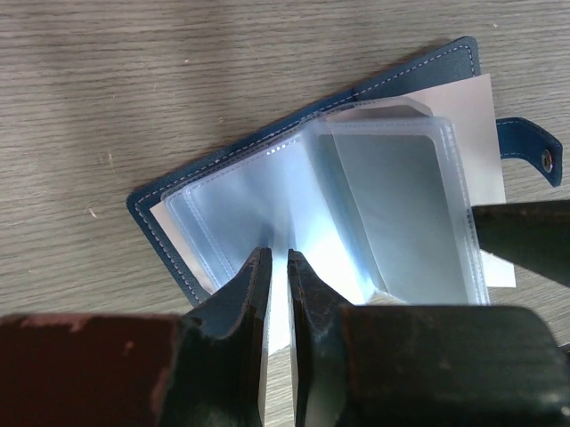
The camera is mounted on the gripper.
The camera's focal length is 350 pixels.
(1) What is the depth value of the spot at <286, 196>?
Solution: 14.5 cm
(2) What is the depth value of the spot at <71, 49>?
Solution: 11.2 cm
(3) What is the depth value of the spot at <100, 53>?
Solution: 11.5 cm
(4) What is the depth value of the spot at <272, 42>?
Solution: 13.1 cm
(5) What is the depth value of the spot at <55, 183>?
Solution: 12.4 cm
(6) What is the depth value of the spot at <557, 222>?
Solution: 8.9 cm
